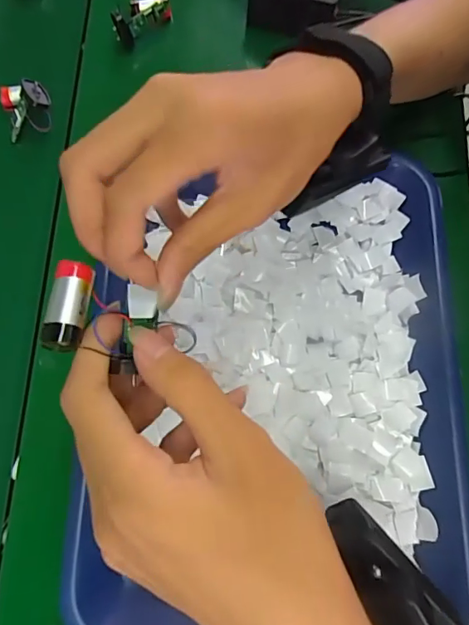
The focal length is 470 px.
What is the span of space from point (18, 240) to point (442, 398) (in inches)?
14.80

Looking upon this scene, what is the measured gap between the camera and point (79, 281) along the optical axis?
0.621 ft

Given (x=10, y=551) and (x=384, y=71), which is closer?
(x=384, y=71)

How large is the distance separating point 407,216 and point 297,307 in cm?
11.3

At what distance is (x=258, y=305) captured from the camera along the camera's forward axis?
0.352m

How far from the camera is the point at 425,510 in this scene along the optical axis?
0.327 meters

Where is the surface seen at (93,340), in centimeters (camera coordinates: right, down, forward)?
(-5.7, 1.1, 18.8)

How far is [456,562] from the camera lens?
311 mm

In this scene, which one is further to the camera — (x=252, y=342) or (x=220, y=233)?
(x=252, y=342)

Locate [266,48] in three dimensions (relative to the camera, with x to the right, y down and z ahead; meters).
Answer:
(0.032, -0.265, 0.447)

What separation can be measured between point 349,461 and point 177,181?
243 mm

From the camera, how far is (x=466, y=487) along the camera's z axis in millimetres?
313

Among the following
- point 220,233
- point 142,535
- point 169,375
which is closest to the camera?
point 142,535

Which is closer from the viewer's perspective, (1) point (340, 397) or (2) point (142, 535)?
(2) point (142, 535)

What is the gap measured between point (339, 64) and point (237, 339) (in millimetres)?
196

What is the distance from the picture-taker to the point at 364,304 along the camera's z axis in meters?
0.359

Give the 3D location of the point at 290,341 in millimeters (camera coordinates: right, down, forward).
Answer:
(40, 20, 351)

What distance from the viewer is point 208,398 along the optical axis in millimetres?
180

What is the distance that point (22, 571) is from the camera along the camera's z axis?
33.5 centimetres

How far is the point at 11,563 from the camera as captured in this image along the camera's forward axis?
1.101ft

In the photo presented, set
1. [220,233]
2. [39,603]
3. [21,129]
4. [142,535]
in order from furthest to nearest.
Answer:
[21,129] → [39,603] → [220,233] → [142,535]

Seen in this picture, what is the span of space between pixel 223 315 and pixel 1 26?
15.76 inches

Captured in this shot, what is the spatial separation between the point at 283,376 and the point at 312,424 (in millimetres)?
38
